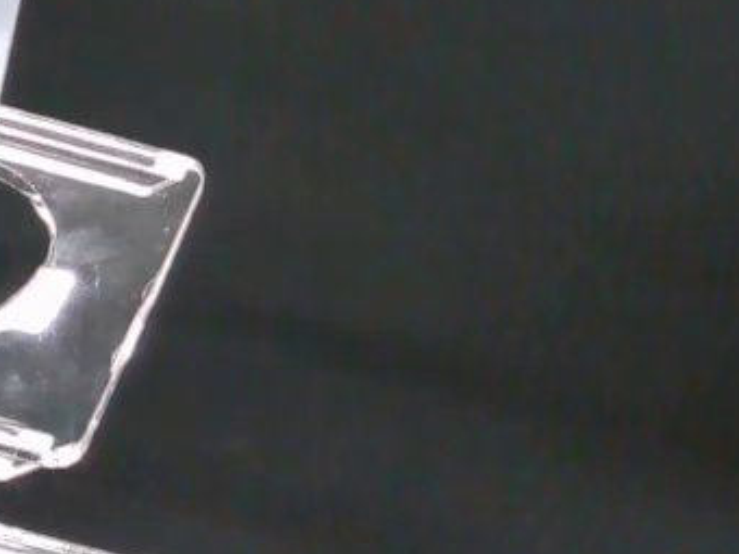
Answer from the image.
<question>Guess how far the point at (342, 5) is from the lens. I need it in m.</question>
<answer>0.621 m.</answer>
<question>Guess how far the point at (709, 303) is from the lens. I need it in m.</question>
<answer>0.529 m.</answer>
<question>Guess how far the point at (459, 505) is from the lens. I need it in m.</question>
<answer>0.444 m.</answer>
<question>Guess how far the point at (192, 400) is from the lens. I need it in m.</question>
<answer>0.455 m.</answer>
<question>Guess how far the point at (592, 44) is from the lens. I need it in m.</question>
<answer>0.634 m.</answer>
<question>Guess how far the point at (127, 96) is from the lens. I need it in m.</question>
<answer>0.553 m.</answer>
